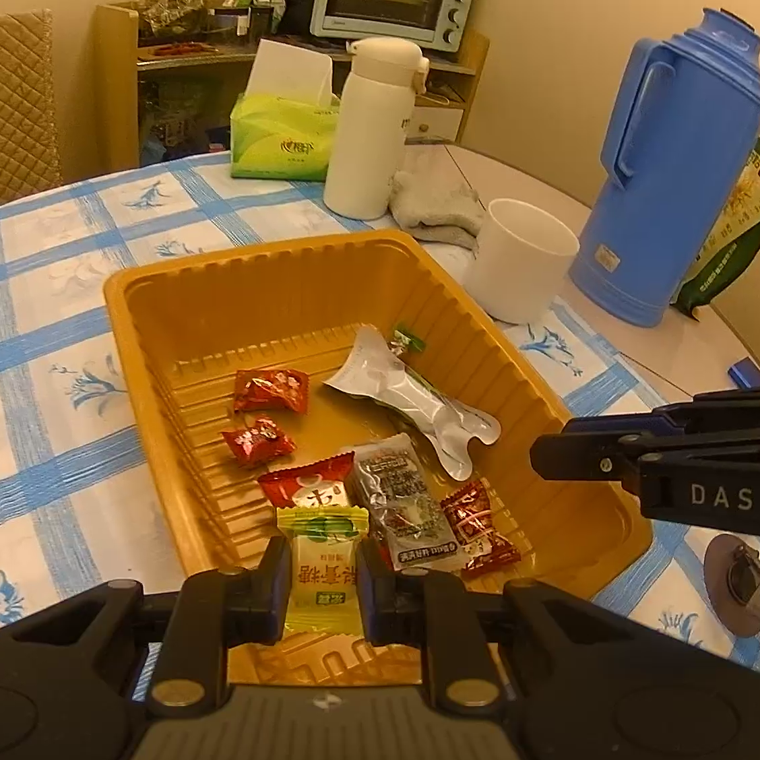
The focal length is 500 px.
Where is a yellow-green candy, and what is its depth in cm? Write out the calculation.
Pixel: (324, 573)
Opposite edges: (322, 505), (322, 632)
Span in the image = 632 − 505 = 127 px
True span ≈ 3.9 cm
Distance = focal length × true span / span in the image = 500 × 3.9 / 127 = 15.4 cm
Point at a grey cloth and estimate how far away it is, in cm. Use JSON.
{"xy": [433, 205], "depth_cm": 46.9}
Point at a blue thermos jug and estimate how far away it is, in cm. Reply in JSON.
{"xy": [676, 168], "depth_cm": 33.8}
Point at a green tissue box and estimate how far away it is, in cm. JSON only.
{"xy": [282, 145], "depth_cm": 47.5}
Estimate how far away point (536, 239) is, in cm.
39.6
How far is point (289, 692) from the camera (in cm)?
6.1
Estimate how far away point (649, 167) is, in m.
0.35
